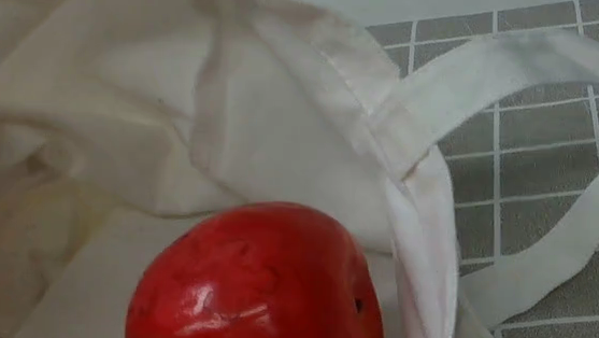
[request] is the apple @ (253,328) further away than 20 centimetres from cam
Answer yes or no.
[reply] yes
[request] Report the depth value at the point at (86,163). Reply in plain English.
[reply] Somewhere near 38.4 centimetres.
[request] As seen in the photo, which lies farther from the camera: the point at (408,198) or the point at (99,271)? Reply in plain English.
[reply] The point at (99,271) is further away.
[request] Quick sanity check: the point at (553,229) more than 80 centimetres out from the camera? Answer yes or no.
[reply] no
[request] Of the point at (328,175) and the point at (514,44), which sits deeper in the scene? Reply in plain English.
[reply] The point at (328,175).
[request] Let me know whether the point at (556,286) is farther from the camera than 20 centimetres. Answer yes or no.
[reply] yes
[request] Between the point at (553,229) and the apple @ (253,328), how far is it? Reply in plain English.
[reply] My estimate is 15.7 centimetres.
